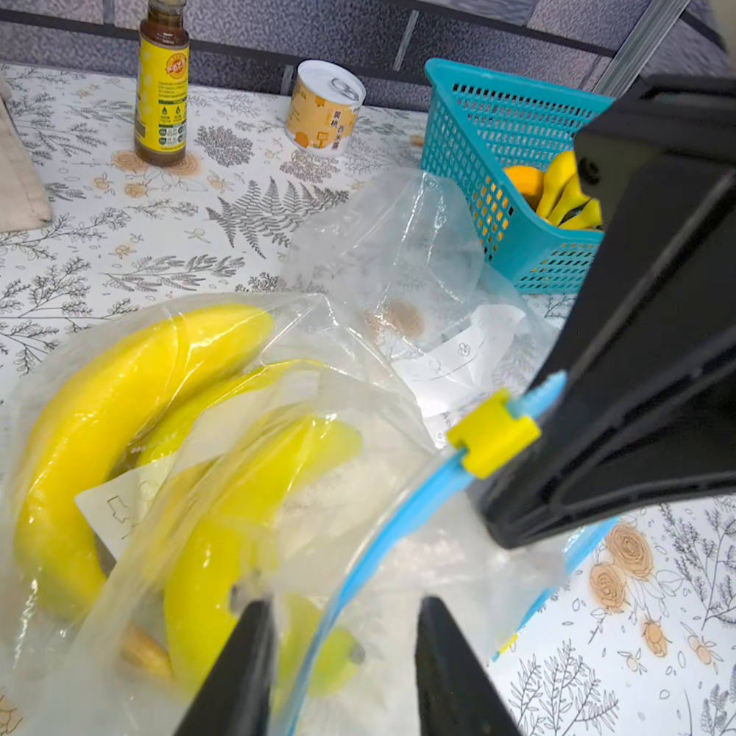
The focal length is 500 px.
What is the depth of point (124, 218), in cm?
40.3
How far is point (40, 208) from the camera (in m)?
0.366
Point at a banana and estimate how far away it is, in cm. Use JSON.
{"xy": [199, 345], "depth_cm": 22.9}
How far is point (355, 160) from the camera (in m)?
0.564
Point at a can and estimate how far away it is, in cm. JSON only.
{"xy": [327, 99], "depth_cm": 50.0}
